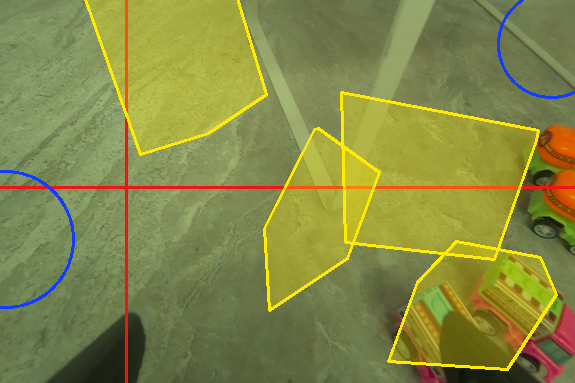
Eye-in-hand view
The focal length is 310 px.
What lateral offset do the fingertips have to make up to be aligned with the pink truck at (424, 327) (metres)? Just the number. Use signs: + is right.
0.061

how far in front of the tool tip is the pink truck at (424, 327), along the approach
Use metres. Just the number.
0.028

